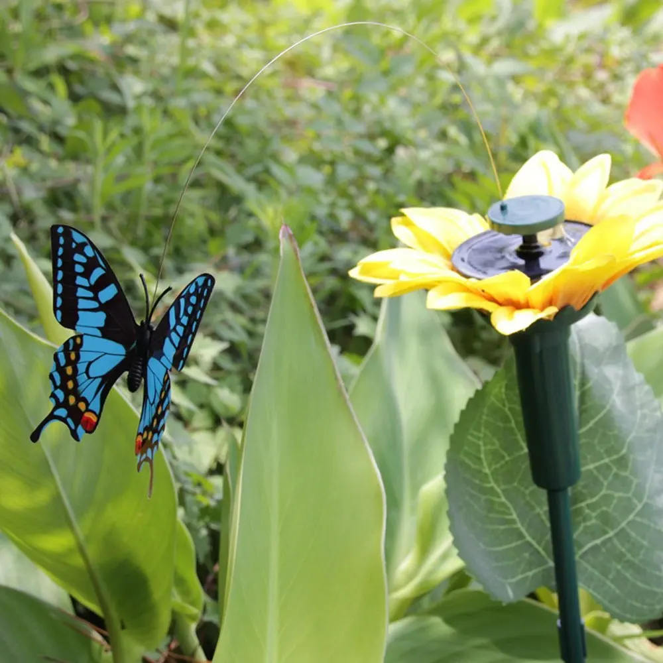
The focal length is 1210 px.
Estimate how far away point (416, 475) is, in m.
0.76
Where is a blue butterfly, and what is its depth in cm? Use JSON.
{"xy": [113, 343], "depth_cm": 51.3}
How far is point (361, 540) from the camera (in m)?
0.55
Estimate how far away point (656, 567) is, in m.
0.66
